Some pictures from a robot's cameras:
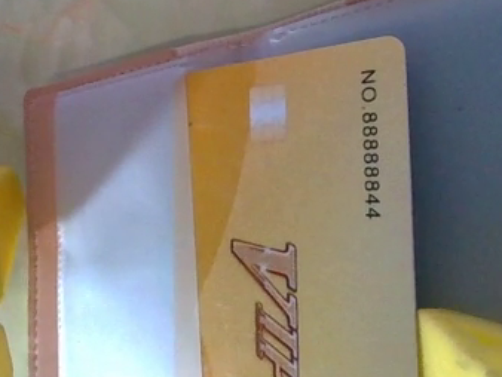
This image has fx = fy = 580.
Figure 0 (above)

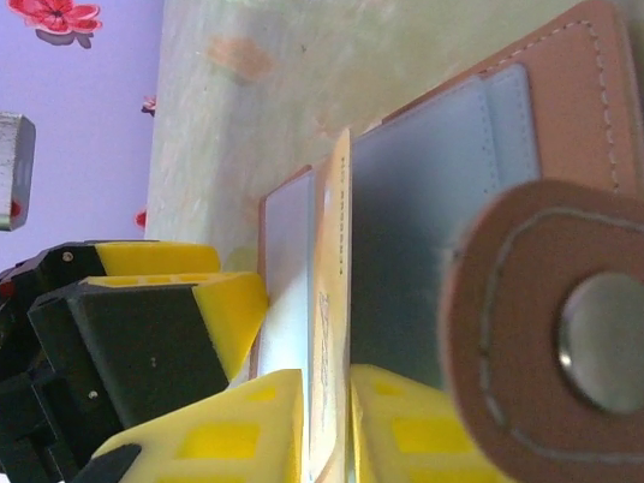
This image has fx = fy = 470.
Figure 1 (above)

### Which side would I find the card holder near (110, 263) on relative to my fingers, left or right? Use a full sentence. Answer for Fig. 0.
To bring the tool in line with the card holder near (110, 263), nudge it left.

